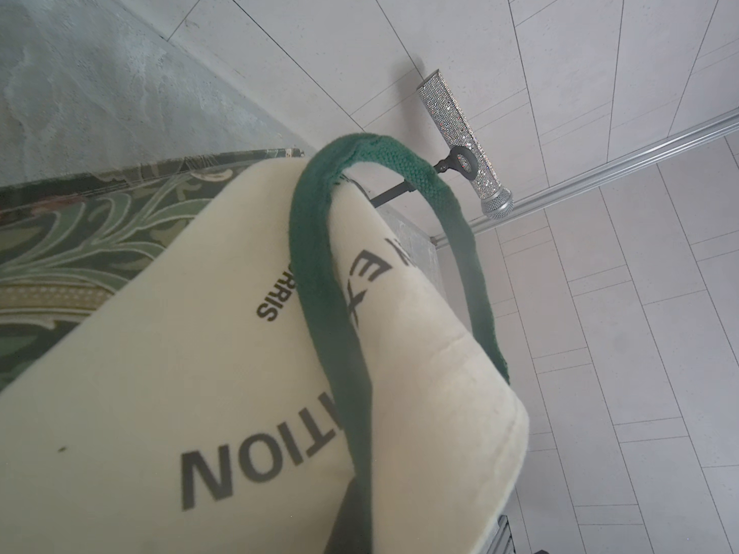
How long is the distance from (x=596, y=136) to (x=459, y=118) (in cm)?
41.4

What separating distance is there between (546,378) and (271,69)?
33.97 inches

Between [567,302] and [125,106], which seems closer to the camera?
[125,106]

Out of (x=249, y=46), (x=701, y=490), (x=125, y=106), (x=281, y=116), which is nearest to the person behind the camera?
(x=125, y=106)

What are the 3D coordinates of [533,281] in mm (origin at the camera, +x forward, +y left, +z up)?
(891, -439, -13)

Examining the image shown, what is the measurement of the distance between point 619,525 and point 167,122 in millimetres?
1096

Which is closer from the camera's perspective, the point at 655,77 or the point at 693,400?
the point at 655,77

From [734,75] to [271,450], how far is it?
3.025ft

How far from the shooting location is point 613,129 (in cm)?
68.4

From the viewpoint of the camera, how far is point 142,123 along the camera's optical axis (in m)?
0.321

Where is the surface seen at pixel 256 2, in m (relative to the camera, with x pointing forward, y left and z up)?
(0.379, 0.120, 0.273)

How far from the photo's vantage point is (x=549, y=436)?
83.2cm

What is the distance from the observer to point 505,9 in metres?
0.427

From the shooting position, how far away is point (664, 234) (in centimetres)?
74.8

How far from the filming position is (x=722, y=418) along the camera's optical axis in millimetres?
667

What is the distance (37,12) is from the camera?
10.93 inches

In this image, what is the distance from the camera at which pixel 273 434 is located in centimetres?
11.4

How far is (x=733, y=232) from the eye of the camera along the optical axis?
2.250 feet

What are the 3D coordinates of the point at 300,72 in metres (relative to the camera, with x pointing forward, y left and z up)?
(0.460, 0.090, 0.250)

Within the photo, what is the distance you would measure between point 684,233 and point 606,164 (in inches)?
8.60

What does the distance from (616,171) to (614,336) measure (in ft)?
1.193

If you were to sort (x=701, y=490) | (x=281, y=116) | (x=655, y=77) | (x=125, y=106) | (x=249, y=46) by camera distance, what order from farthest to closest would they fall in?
1. (x=701, y=490)
2. (x=655, y=77)
3. (x=281, y=116)
4. (x=249, y=46)
5. (x=125, y=106)

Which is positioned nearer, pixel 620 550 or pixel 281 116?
pixel 281 116
